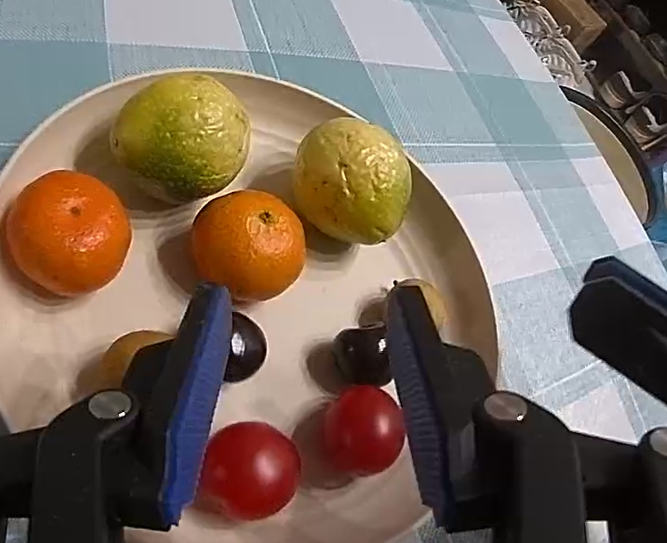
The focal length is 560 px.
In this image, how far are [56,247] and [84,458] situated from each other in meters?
0.102

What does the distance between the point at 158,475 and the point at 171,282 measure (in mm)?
133

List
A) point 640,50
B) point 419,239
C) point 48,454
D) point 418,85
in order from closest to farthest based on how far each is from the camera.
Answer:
point 48,454
point 419,239
point 418,85
point 640,50

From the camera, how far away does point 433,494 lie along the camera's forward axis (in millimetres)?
81

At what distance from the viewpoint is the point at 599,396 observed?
27.9cm

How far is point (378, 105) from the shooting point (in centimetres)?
30.8

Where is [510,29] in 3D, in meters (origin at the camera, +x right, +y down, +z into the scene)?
(0.161, -0.210, 0.447)

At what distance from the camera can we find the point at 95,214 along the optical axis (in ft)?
0.537

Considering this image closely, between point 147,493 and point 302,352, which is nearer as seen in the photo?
point 147,493

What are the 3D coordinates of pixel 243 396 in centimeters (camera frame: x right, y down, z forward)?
(-3.1, 4.5, 19.5)

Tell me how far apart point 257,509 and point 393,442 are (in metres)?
0.050

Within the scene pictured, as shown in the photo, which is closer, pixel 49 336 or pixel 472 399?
pixel 472 399

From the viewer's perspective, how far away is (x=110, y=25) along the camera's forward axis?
24.7 cm

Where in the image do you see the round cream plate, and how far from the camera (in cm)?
(443,240), 25.2 cm

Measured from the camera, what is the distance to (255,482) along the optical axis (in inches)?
6.01

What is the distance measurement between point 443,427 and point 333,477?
0.119 m

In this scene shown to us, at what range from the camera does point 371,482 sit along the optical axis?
19.3 centimetres

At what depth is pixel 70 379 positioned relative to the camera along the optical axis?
16.8 centimetres
